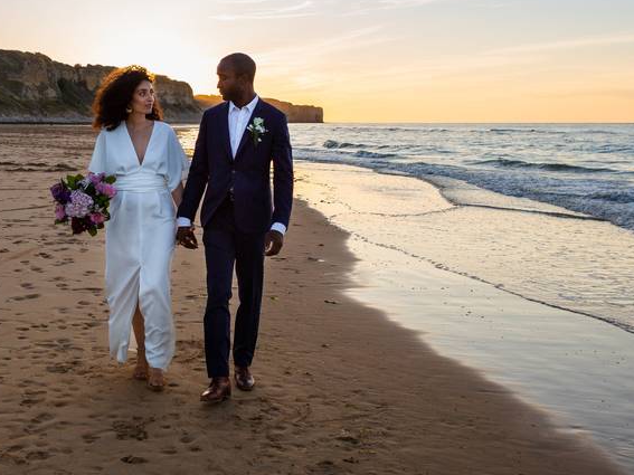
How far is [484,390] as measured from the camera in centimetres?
471

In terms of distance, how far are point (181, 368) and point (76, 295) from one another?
6.59 ft

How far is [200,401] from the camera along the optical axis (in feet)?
13.8

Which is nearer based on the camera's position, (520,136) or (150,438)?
(150,438)

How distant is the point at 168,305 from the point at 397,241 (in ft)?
22.9

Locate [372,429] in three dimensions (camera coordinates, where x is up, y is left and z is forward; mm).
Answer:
(-1079, -314, 3909)

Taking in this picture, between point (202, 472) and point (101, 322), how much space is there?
2646 mm

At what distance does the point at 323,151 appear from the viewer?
47.2 meters

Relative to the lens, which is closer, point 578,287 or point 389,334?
point 389,334

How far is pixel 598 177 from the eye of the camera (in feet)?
84.7

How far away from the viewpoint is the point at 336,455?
140 inches

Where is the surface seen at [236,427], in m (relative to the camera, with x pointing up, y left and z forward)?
(-1.05, 0.44, 3.85)

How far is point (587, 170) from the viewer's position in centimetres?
2905

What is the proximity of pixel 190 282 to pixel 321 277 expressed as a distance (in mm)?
1564

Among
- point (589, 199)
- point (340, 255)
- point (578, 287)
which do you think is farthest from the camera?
point (589, 199)

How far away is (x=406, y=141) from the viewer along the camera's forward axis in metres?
65.5

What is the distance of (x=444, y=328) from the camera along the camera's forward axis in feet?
20.5

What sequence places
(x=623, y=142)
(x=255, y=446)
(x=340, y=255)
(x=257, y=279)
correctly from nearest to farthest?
(x=255, y=446) → (x=257, y=279) → (x=340, y=255) → (x=623, y=142)

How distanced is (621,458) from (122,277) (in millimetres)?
3075

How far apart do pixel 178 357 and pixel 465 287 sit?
389 cm

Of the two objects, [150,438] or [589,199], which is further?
[589,199]

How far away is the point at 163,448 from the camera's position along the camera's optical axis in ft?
11.6

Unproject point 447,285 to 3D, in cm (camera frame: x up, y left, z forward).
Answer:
(-55, -149, 795)
